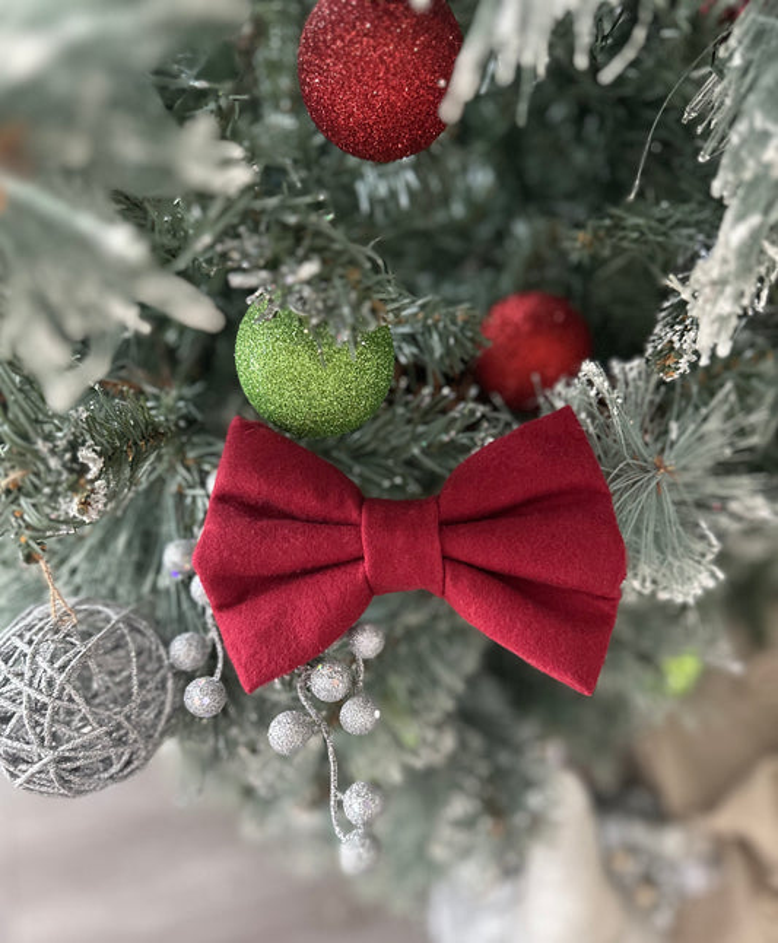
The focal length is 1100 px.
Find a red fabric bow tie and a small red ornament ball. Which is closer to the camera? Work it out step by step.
Red fabric bow tie: at (440, 545), depth ~ 35.5 cm
Small red ornament ball: at (530, 346), depth ~ 41.9 cm
Comparison: 35.5 < 41.9
Answer: red fabric bow tie
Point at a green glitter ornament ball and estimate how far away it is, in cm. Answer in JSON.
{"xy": [311, 372], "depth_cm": 34.5}
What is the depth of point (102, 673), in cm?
36.8
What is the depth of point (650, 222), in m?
0.388
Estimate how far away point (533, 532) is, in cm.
35.9
